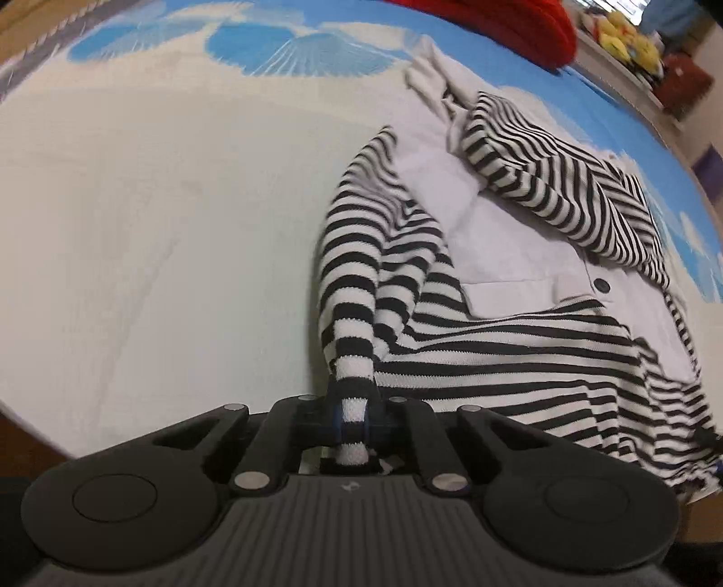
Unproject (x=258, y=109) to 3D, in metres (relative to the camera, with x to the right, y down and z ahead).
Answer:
(-0.093, -0.187, 0.278)

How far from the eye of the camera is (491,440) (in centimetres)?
7.4

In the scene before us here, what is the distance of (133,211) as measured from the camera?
20.5 centimetres

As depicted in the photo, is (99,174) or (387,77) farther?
(387,77)

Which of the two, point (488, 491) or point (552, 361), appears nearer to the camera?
point (488, 491)

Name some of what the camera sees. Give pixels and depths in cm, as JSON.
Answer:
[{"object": "dark button", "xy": [601, 285], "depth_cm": 27.5}, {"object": "bed sheet", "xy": [157, 225], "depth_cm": 20.6}]

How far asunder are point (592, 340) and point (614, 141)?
0.662m

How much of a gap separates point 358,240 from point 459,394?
102mm

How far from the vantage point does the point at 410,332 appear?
0.189 m

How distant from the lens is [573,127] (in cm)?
48.1

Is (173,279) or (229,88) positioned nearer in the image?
(173,279)

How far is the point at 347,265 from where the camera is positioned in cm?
16.9

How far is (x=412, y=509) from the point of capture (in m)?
0.052

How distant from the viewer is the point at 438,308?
0.212 m

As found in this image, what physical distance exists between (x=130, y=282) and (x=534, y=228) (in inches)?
13.35

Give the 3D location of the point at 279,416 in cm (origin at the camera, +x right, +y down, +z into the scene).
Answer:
(-2.1, 3.2, 9.1)

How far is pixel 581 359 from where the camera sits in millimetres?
219

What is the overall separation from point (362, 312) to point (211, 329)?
3.75 inches
